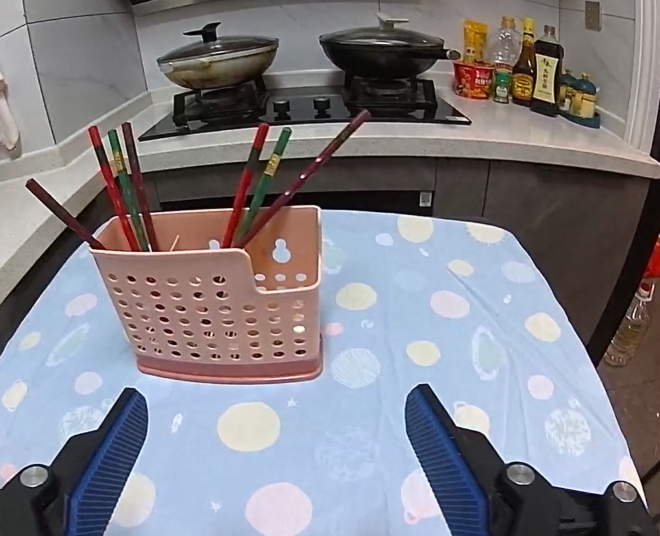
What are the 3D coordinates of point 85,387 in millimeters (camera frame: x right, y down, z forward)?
(-240, 119, 334)

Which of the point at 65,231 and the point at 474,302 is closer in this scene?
the point at 474,302

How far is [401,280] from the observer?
47.9 cm

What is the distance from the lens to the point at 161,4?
984mm

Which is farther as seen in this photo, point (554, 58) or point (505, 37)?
point (505, 37)

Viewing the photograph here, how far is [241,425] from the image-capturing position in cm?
31.7

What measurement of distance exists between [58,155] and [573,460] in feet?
3.335

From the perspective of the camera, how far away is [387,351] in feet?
1.275

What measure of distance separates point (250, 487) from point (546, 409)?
0.893ft

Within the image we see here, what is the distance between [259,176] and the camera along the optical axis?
781 millimetres

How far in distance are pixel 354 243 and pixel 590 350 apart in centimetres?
110.3

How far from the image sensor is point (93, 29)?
0.812 meters

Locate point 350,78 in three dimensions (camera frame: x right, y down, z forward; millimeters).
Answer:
(69, -533, 1047)

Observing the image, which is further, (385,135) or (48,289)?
(385,135)

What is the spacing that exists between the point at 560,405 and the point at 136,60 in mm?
1404

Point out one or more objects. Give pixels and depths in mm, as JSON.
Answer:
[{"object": "blue dotted cloth", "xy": [501, 322], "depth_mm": 420}]

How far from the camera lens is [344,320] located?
426mm

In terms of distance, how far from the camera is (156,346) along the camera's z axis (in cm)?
33.8
